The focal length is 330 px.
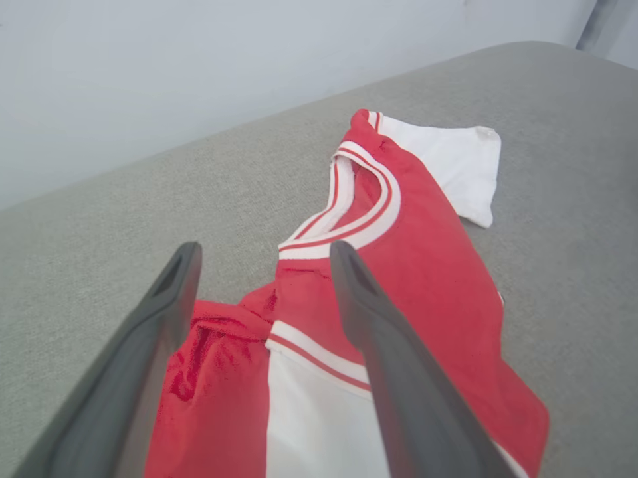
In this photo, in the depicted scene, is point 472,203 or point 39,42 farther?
point 39,42

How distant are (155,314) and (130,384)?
0.017 m

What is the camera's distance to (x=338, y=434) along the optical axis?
0.191m

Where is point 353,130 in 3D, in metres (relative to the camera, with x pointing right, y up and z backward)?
(0.034, 0.113, -0.340)

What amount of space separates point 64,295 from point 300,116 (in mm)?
350

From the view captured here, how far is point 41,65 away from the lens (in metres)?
0.401

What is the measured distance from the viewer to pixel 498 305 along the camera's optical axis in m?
0.230

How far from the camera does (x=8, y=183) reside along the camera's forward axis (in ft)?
1.558

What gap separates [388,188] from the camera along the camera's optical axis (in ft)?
0.923

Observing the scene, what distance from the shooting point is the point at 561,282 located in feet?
0.884

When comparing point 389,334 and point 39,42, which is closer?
point 389,334

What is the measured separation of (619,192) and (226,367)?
386 mm

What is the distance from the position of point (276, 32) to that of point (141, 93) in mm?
256

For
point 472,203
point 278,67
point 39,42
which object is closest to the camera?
point 472,203

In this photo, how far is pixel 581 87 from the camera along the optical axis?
1.519 ft

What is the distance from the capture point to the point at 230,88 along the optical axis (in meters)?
0.572

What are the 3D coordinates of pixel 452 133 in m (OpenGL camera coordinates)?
(0.146, 0.117, -0.372)
